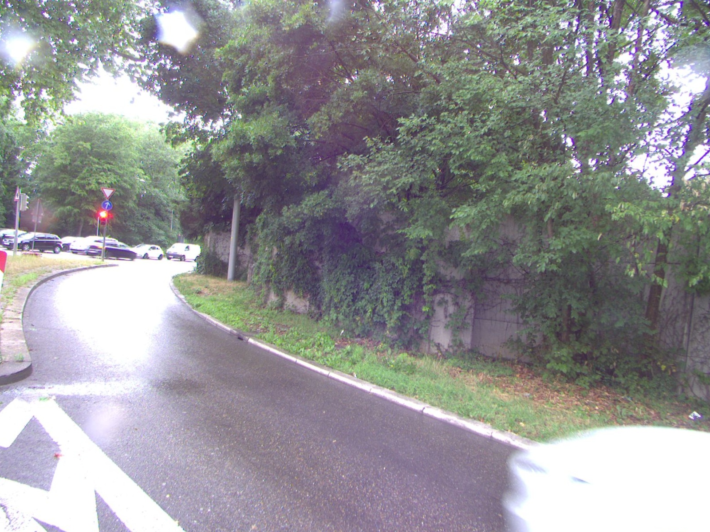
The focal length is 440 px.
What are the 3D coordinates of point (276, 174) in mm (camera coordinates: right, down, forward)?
(-1728, -1960, 9736)

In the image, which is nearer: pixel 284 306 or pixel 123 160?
pixel 284 306

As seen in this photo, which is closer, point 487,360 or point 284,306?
point 487,360

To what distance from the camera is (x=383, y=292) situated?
357 inches

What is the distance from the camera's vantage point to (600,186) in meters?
4.91

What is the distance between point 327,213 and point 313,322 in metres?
3.73

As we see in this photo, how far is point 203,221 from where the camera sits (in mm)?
25911

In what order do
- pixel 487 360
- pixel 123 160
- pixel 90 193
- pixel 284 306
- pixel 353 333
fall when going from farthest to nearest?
pixel 90 193 > pixel 123 160 > pixel 284 306 > pixel 353 333 > pixel 487 360

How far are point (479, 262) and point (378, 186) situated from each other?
2642 mm

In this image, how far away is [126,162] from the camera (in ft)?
191

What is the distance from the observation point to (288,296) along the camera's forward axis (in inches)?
544

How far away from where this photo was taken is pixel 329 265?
10810 millimetres

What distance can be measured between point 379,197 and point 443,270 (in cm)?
296

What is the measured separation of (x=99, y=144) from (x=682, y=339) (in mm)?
61952

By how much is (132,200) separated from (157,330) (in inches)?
2322

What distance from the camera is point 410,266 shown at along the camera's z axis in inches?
342

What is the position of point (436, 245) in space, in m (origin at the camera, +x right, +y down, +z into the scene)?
(1.44, -0.34, 7.76)

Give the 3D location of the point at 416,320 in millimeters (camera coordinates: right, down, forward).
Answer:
(1301, 1120, 9256)

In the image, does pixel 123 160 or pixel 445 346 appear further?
pixel 123 160

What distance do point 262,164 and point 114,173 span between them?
5558 centimetres

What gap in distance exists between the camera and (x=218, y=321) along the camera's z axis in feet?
37.9

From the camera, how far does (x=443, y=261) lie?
30.3ft

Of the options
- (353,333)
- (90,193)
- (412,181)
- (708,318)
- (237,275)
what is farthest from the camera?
(90,193)
